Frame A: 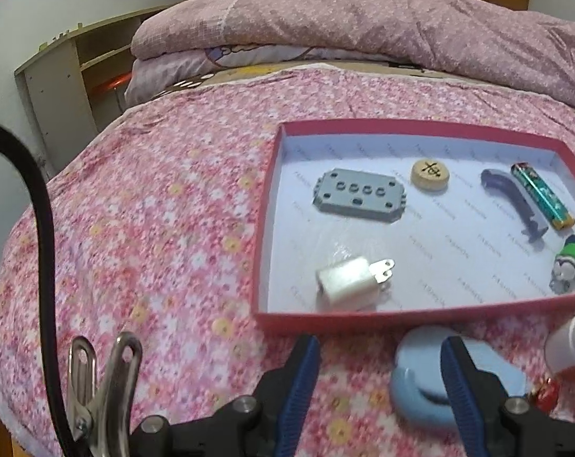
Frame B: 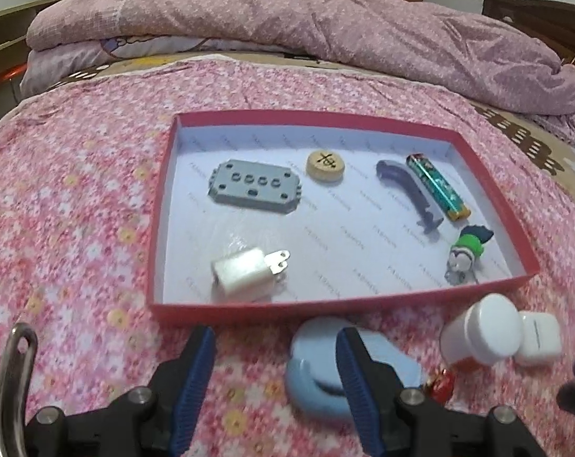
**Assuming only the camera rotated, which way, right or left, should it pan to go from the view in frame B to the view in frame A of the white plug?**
Left.

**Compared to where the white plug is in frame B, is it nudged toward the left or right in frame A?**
Right.

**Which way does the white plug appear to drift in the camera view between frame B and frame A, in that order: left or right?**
Right.

